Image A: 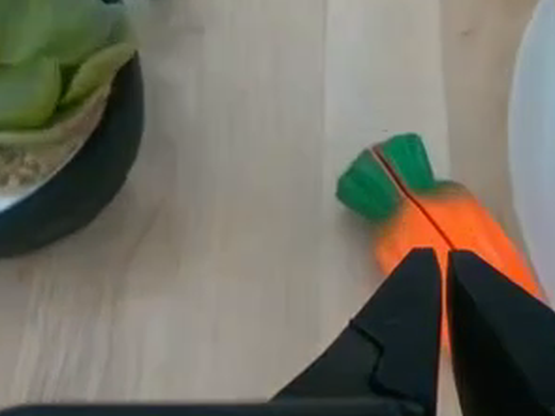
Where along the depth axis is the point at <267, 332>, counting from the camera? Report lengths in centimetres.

20.7

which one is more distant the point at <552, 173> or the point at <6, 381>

point at <6, 381>

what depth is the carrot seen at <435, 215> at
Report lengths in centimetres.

17.7

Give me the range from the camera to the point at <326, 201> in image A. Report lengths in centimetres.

21.9

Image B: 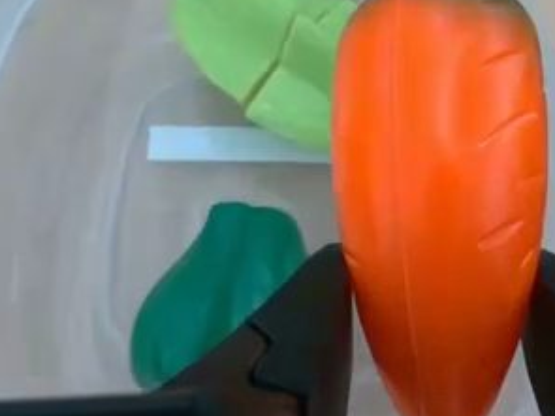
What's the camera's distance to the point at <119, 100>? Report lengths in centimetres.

21.5

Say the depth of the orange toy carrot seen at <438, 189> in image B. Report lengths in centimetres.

8.7

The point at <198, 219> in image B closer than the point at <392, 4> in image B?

No

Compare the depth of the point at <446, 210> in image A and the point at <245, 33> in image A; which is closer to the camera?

point at <446, 210> in image A

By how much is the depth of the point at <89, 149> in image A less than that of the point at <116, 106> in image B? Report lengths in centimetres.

3.8

